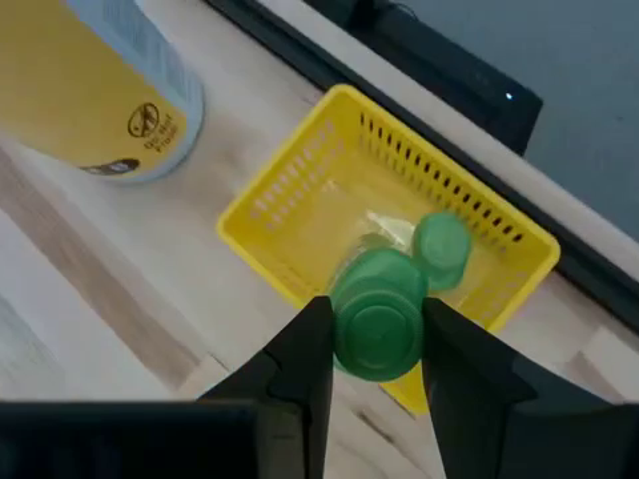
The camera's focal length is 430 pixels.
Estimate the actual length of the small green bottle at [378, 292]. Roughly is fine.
Probably 3 cm.
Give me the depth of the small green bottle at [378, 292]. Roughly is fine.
I'd estimate 10 cm.
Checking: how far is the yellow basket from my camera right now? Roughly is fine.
29 cm from the camera.
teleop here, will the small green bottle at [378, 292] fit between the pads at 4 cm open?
yes
